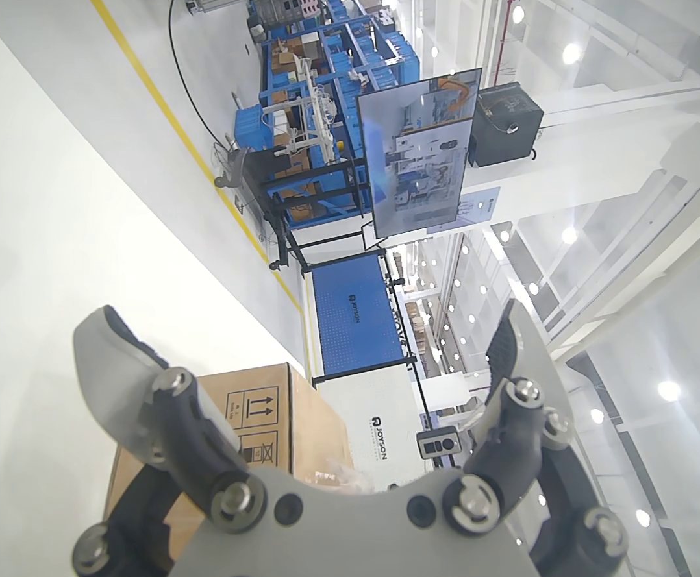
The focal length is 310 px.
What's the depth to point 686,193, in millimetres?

~3177 mm

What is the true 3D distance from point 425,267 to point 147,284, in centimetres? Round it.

~552 cm

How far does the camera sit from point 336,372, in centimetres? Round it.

~339 cm

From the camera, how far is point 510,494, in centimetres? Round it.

~6 cm

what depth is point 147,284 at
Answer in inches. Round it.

~14 in

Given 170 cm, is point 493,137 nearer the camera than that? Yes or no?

No

